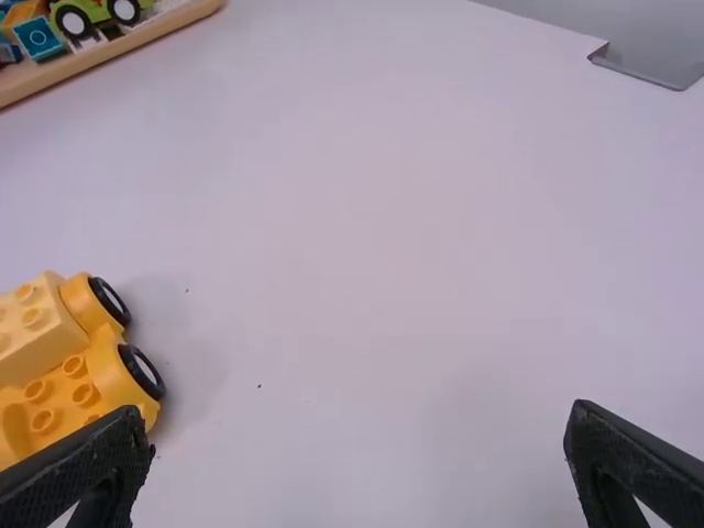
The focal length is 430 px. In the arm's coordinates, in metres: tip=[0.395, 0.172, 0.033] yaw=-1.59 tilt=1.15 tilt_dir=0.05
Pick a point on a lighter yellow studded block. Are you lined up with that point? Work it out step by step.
Lighter yellow studded block: pixel (28, 323)
Spot straight below the gripper: (388, 496)
Offset right in the image ≈ -0.134 m
Offset up in the image ≈ 0.056 m
Image right, in the arm's axes = (cos(yaw), sin(yaw)) = (cos(-1.59), sin(-1.59)) = (-0.019, -1.000)
Image up, in the arm's axes = (-sin(yaw), cos(yaw)) = (1.000, -0.019)
Move = offset right × image right + offset up × image up = -0.134 × (-0.019, -1.000) + 0.056 × (1.000, -0.019) = (0.059, 0.133) m
Target = tip + move = (0.395, 0.172) + (0.059, 0.133) = (0.454, 0.305) m
Length of the move = √(0.059² + 0.133²) = 0.145 m
Lined up (within 0.02 m)? 0.145 ≥ 0.02, so no
